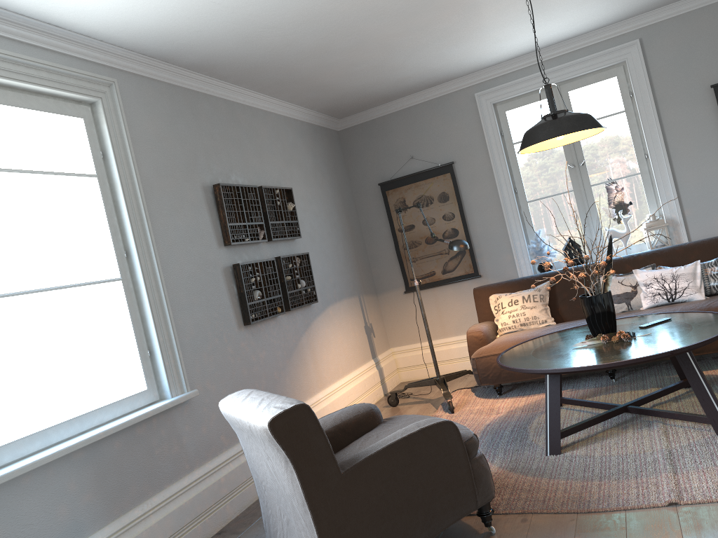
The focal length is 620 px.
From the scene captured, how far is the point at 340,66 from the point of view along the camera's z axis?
4699mm

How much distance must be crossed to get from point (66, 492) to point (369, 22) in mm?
3140

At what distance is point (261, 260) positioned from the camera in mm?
4342

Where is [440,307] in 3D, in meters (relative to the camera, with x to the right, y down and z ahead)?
(0.81, 0.42, 6.14)

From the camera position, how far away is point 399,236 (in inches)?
244

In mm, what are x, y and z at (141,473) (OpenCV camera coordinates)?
(-1070, 1024, 3055)

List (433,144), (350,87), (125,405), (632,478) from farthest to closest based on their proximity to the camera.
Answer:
1. (433,144)
2. (350,87)
3. (125,405)
4. (632,478)

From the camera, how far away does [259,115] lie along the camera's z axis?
4.95 meters

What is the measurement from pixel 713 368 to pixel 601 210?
6.01 ft

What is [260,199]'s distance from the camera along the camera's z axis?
15.1 ft

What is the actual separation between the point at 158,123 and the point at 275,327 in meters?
1.61

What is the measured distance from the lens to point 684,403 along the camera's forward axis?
3.61 meters

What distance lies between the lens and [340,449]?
9.69ft

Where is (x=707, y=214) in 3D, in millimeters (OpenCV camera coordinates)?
(2911, -421, 5199)

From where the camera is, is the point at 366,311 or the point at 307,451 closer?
the point at 307,451

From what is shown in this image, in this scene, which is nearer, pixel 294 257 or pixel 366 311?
pixel 294 257

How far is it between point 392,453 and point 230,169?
8.73ft

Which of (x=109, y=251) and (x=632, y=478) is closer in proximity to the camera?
(x=632, y=478)

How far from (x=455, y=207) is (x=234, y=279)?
8.56 ft

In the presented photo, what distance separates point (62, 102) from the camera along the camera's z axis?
125 inches

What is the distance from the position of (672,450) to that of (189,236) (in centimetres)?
288

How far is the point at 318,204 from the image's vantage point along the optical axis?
18.3ft

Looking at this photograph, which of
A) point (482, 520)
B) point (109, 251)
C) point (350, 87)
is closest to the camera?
point (482, 520)
